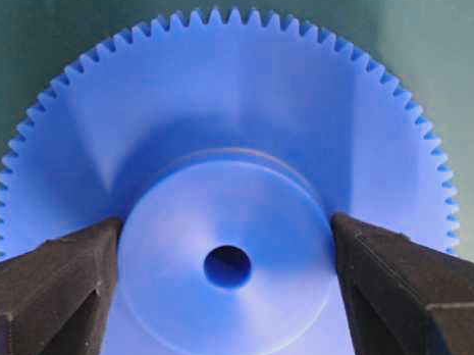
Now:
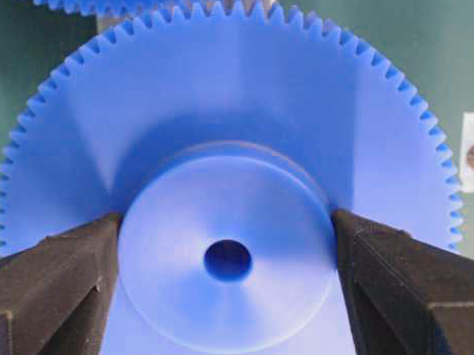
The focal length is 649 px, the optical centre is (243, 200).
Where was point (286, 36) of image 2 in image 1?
moved
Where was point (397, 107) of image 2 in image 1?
moved
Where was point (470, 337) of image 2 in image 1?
on the gripper
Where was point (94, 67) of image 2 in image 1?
moved
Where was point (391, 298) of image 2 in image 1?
on the gripper
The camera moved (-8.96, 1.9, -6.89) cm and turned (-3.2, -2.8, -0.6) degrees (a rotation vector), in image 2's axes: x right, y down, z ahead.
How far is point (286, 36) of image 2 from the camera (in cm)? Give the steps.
In image 1: it moved, so can't triangulate
Depth by eye ~ 17.4 cm
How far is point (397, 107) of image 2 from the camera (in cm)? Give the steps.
In image 1: it moved, so can't triangulate
Depth by eye ~ 17.8 cm
